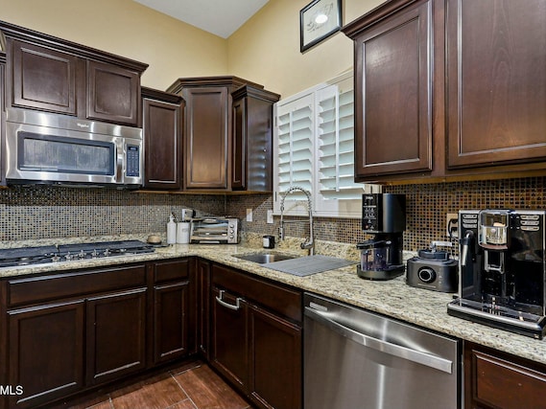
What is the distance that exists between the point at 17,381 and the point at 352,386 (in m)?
1.81

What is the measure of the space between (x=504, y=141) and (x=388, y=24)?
0.78 metres

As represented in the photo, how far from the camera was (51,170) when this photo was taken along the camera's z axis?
6.40 feet

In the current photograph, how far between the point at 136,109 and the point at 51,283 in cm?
135

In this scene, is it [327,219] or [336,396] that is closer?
[336,396]

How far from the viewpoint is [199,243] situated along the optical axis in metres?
2.73

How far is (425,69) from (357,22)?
0.48m

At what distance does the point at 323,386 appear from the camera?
1360 millimetres

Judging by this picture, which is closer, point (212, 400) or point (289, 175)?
point (212, 400)

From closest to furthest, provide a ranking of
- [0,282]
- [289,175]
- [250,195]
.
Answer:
1. [0,282]
2. [289,175]
3. [250,195]

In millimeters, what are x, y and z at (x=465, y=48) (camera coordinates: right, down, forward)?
(746, -607, 1203)

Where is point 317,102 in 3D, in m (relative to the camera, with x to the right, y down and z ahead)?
(0.32, -0.74, 2.22)

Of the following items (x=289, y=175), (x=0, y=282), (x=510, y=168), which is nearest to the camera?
(x=510, y=168)

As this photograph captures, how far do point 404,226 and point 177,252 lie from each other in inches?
61.5

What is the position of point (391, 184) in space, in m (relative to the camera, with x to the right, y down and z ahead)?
(0.69, -0.12, 1.79)

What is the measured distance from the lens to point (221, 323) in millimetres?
2059

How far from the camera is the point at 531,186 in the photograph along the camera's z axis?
1324 millimetres

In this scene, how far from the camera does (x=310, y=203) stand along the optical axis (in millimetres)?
2249

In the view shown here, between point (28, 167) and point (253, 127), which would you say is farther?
point (253, 127)

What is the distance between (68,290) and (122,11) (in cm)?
239

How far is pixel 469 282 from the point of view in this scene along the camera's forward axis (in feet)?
3.73

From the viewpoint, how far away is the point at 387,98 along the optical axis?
1.47 m

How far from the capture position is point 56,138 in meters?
1.96
